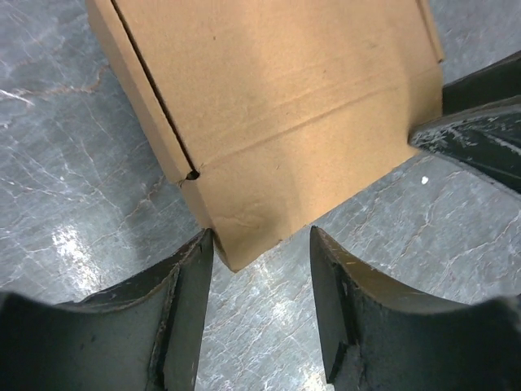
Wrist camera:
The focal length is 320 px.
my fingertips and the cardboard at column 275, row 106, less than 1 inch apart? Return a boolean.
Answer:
False
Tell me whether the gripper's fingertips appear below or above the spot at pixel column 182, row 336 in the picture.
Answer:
Above
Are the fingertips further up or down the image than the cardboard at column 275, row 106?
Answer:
Down
